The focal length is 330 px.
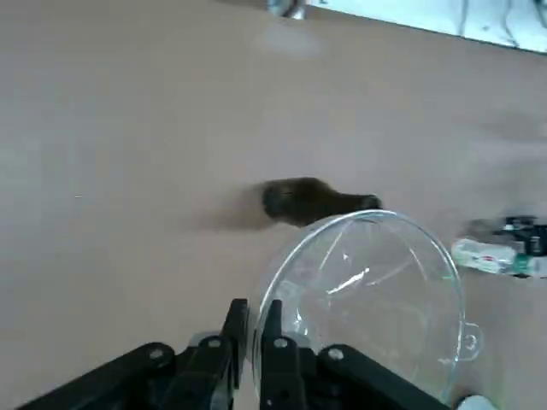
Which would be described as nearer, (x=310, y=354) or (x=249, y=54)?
(x=310, y=354)

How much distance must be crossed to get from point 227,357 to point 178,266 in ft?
1.725

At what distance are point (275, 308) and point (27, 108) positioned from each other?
57.3 cm

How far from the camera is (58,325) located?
538 mm

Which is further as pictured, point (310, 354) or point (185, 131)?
point (185, 131)

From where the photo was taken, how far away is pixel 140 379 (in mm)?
95

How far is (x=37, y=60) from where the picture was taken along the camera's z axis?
1.688 feet

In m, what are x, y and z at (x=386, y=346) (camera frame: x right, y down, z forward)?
(0.060, 0.074, 0.179)

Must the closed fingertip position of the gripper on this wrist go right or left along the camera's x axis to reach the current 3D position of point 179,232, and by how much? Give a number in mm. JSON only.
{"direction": "left", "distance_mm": 164}

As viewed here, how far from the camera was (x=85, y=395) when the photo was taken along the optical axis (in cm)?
8.5

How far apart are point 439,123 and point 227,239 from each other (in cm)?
59.1

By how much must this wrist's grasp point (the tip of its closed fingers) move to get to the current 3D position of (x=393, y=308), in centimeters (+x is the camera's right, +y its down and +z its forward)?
(7.3, 0.3, 2.3)

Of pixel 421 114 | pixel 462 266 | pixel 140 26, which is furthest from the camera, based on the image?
pixel 462 266

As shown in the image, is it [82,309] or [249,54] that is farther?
[249,54]

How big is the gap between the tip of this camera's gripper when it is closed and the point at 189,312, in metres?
0.501

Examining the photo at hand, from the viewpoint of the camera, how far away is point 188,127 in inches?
23.64

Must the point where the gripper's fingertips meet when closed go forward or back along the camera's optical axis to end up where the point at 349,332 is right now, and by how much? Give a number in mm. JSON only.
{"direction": "forward", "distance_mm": 21}

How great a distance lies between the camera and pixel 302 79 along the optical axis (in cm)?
67.6

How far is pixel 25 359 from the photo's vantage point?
0.524 meters

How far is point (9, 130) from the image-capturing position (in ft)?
1.657

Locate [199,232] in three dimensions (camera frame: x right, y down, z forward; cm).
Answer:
(-13.9, 4.3, 61.4)

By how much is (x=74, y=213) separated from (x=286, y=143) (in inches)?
15.74

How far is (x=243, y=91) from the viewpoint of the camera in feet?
2.079

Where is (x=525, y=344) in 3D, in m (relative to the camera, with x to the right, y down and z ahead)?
(0.729, 0.394, 0.959)

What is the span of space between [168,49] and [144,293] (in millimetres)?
433

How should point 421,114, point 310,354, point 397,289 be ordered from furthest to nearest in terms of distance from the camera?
point 421,114 → point 397,289 → point 310,354

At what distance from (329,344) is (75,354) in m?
0.550
